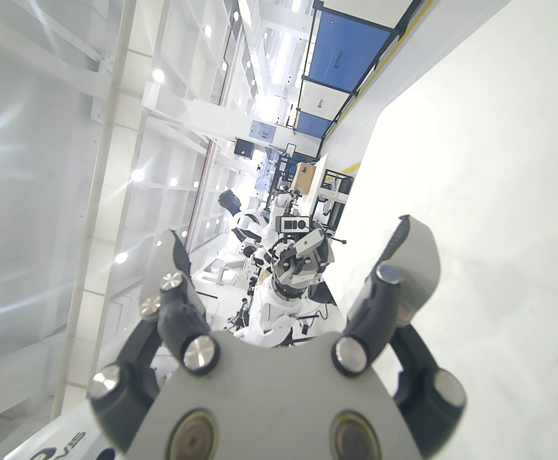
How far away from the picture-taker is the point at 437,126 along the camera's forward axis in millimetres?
333

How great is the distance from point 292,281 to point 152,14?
13.368 ft

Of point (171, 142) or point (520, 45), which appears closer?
point (520, 45)

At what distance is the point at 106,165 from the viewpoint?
280.7 cm

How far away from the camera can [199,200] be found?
4.927 metres

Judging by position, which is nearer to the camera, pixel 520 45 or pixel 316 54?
pixel 520 45

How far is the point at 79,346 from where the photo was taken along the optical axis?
3077mm

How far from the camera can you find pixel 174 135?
12.316 ft

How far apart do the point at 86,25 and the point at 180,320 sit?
13.315ft

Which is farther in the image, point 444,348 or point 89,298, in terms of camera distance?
point 89,298

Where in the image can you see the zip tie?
[339, 239]

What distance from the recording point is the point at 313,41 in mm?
2548

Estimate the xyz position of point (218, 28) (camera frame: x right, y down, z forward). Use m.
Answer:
(-1.526, -3.811, 3.951)

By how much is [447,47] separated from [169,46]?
154.75 inches

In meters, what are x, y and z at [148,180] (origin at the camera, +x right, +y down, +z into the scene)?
(-2.682, -0.654, 3.566)

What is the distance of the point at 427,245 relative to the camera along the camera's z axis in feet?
0.279

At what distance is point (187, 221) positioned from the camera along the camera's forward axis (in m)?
4.945

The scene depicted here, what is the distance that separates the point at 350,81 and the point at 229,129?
2333mm
